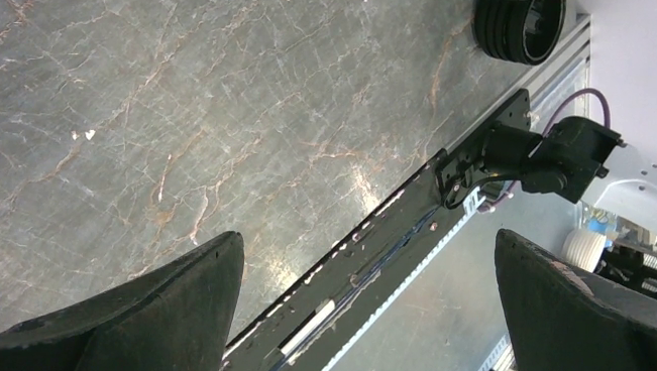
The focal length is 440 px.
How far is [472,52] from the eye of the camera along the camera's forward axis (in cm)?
48.6

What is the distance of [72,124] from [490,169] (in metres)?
0.45

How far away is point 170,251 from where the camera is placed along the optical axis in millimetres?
329

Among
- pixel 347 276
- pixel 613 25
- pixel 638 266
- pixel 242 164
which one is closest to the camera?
pixel 242 164

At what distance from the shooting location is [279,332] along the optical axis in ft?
1.39

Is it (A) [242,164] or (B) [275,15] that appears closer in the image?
(B) [275,15]

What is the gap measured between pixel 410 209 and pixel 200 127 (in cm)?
26.6

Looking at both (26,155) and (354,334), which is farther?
(354,334)

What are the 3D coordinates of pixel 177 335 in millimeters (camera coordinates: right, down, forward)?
(-34, 34, 102)

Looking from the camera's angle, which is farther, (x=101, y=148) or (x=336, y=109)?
(x=336, y=109)

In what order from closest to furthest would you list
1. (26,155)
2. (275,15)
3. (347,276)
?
(26,155)
(275,15)
(347,276)

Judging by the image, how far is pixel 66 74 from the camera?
0.846 feet

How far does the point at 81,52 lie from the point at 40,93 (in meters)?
0.03

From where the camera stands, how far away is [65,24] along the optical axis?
0.25m

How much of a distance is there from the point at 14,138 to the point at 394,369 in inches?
19.15

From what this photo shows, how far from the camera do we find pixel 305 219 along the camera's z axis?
0.40 m

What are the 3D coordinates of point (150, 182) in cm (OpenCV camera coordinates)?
(-11.8, -0.2, 30.5)

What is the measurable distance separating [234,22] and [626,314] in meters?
0.29

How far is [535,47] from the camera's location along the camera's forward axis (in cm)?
45.9

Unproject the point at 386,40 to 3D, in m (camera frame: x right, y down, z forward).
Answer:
(0.054, -0.134, 0.397)

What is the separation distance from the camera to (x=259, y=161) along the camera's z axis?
0.35 m

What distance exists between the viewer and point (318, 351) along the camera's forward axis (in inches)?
18.12

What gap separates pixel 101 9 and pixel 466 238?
19.58 inches
